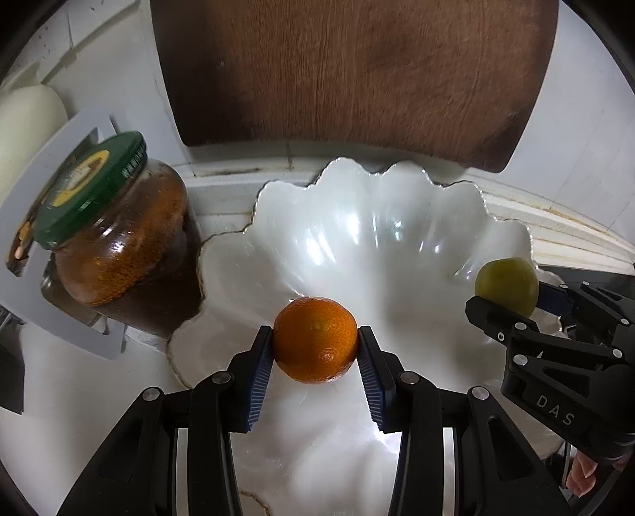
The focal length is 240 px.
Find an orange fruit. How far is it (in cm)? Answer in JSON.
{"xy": [314, 330], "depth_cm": 10.1}
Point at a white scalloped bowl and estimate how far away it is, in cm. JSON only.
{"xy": [395, 246], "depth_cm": 20.8}
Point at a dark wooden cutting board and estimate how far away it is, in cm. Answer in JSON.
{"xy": [435, 77], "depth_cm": 10.2}
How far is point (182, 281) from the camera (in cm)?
13.0
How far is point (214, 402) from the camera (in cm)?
6.0
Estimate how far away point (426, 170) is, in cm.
20.1
